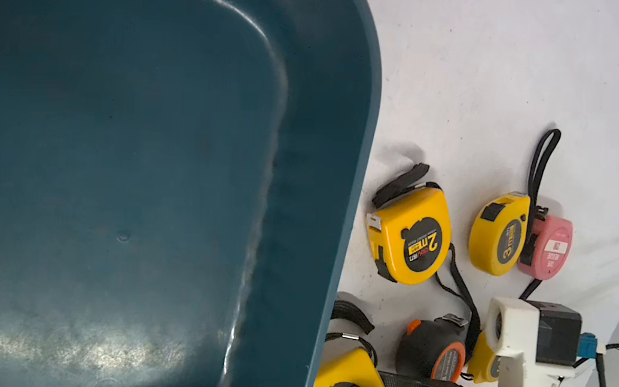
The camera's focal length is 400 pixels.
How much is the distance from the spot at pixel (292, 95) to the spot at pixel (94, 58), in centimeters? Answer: Around 9.0 cm
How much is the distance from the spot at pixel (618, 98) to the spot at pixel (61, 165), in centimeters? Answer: Around 47.7 cm
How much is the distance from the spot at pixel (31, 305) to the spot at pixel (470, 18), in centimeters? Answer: Around 29.4 cm
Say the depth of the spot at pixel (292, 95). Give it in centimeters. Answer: Around 21.7 cm
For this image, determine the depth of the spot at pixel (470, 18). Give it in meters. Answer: Around 0.281 m
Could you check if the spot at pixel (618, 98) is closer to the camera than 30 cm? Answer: No
